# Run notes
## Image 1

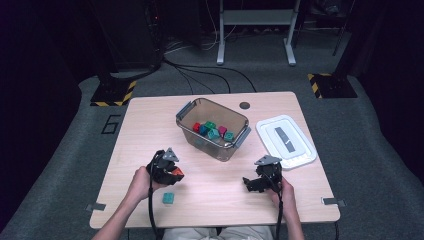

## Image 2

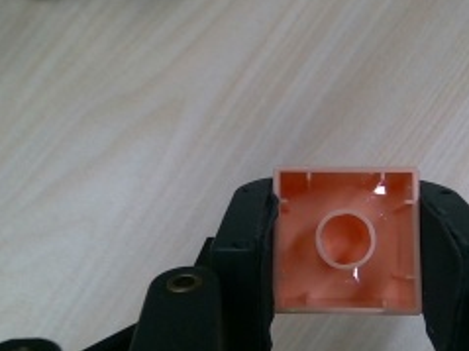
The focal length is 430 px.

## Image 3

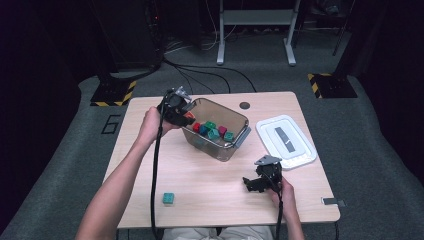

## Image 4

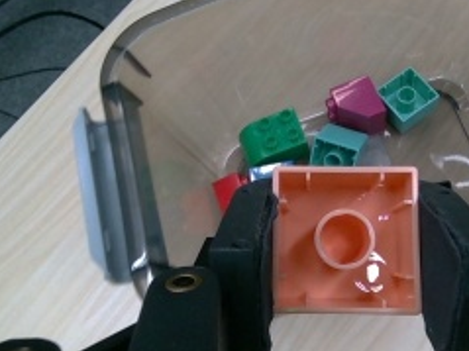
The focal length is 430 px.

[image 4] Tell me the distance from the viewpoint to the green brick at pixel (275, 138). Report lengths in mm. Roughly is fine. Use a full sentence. The range from the camera to the green brick at pixel (275, 138) is 300 mm.
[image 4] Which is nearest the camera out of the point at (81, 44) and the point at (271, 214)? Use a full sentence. Between the point at (81, 44) and the point at (271, 214), the lens is nearest to the point at (271, 214).
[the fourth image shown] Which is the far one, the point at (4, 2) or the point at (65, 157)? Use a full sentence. Between the point at (4, 2) and the point at (65, 157), the object deeper in the scene is the point at (4, 2).
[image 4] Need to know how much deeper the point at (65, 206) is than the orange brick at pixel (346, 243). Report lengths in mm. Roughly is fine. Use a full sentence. Seen from the camera, the point at (65, 206) lies further off than the orange brick at pixel (346, 243) by about 270 mm.
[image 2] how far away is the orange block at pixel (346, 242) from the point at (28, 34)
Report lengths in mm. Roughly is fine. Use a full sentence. The Euclidean distance from the point at (28, 34) to the orange block at pixel (346, 242) measures 175 mm.
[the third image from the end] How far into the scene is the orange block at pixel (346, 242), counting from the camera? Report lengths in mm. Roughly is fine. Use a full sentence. The range from the camera to the orange block at pixel (346, 242) is 94 mm.
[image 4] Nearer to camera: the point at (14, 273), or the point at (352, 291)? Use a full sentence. The point at (14, 273) and the point at (352, 291) differ in depth, and the closer of them is the point at (352, 291).
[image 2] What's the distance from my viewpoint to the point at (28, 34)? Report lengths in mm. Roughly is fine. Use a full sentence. The point at (28, 34) is at a depth of 204 mm.
